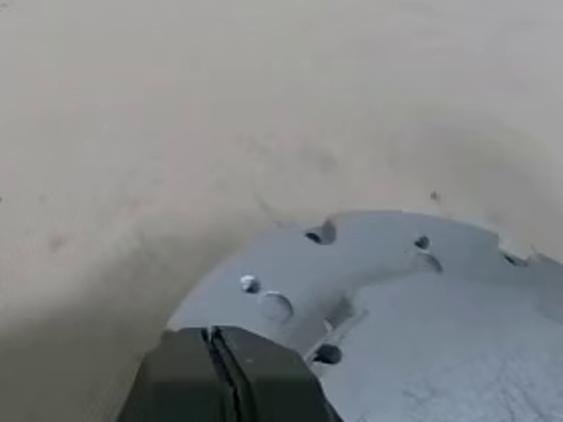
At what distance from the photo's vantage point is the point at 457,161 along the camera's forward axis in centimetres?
19.5

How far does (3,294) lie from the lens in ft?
0.394

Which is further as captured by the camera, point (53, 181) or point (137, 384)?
point (53, 181)

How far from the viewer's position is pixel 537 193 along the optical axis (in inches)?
7.87

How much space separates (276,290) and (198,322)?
1.3 cm

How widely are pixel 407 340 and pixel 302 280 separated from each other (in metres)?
0.016

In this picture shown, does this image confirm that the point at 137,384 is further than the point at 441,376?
No

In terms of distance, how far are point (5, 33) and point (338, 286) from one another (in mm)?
86

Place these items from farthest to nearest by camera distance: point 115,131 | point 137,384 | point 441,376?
point 115,131
point 441,376
point 137,384

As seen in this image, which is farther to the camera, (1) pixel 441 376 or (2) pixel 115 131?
(2) pixel 115 131

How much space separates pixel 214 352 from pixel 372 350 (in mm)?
28

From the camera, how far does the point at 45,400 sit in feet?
0.376

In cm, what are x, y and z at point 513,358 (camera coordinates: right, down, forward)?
(3.1, 2.0, 11.2)

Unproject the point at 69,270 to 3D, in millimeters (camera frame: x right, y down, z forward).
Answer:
(-35, 10, 128)

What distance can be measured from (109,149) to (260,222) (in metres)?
0.032

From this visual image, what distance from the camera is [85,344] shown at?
0.123 m

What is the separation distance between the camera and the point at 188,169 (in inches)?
6.09

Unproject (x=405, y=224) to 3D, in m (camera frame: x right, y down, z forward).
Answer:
(0.019, 0.002, 0.129)

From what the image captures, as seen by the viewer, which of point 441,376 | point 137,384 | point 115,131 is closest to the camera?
point 137,384

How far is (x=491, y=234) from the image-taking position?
0.135m

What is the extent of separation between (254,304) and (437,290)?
2.7 cm

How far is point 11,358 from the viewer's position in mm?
115

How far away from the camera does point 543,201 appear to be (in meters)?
0.199
